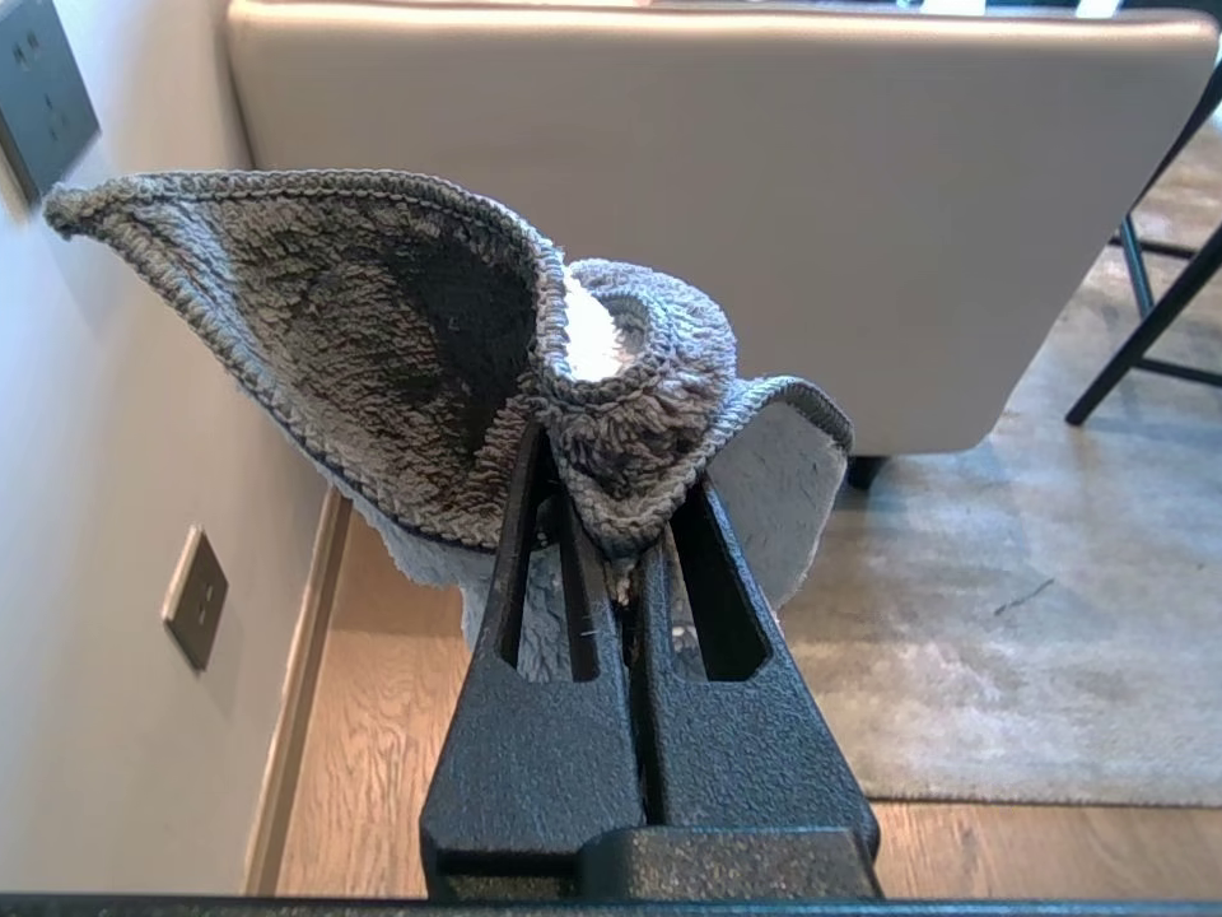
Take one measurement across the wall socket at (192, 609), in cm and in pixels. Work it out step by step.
Actual size ~ 8.9 cm
Edge pixels: (182, 651), (210, 543)
Size in the image = sqrt((210 - 182)**2 + (651 - 543)**2) = 112 px
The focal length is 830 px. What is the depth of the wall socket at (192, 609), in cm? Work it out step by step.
Depth = focal length * actual size / size in the image = 830 * 8.9 / 112 = 66.0 cm
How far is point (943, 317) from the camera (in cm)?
89.1
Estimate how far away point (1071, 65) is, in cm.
68.5
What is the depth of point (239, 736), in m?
0.775
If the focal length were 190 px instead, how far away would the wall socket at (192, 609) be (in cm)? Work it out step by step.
Depth = focal length * actual size / size in the image = 190 * 8.9 / 112 = 15.1 cm
